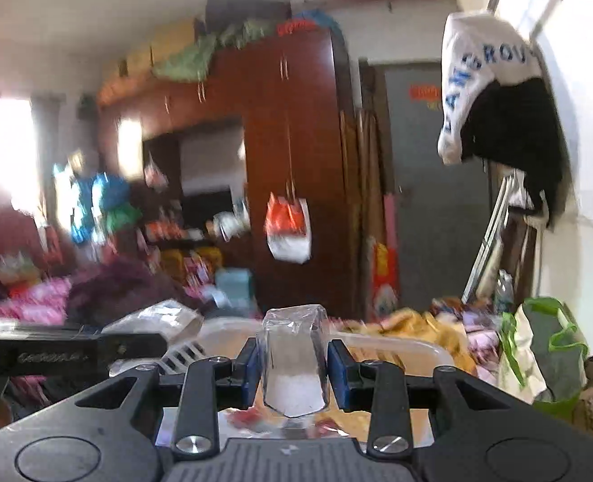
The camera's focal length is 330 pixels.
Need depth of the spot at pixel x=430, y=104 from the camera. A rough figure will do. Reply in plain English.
The distance between the lens and the spot at pixel x=430, y=104 is 7 ft.
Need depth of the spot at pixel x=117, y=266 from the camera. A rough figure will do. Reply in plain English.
The camera sees the spot at pixel x=117, y=266 at a depth of 4 ft.
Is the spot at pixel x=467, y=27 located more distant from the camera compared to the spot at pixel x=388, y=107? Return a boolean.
False
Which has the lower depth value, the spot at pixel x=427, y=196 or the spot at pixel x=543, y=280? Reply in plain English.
Of the spot at pixel x=427, y=196 and the spot at pixel x=543, y=280, nearest the camera position is the spot at pixel x=543, y=280.
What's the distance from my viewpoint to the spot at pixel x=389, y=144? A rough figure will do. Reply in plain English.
The picture puts the spot at pixel x=389, y=144 at a depth of 8 ft.
